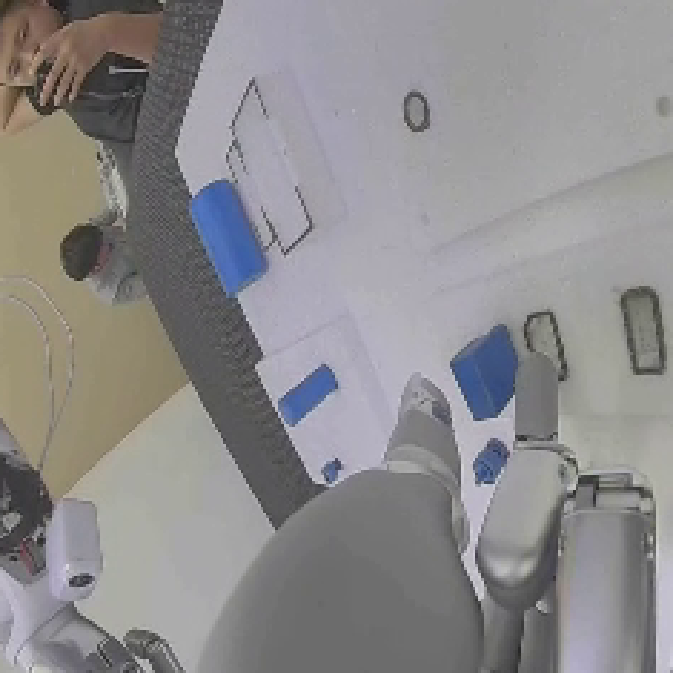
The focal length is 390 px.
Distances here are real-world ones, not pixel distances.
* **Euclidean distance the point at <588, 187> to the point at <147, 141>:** 41.6 centimeters
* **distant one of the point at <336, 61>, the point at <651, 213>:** the point at <336, 61>
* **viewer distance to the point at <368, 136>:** 16.5 centimeters
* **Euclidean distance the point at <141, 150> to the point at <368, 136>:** 34.9 centimeters
